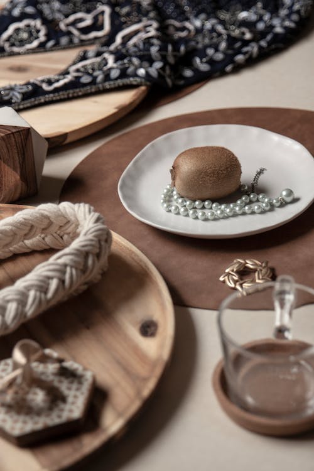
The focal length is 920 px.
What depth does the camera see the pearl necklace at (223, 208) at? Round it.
roughly 85 cm
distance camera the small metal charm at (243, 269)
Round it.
roughly 80 cm
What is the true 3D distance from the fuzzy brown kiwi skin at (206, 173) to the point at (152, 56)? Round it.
roughly 30 cm
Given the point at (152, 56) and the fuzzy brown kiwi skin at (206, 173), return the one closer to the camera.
the fuzzy brown kiwi skin at (206, 173)
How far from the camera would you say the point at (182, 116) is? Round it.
roughly 105 cm
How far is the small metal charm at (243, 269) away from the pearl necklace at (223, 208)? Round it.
roughly 7 cm
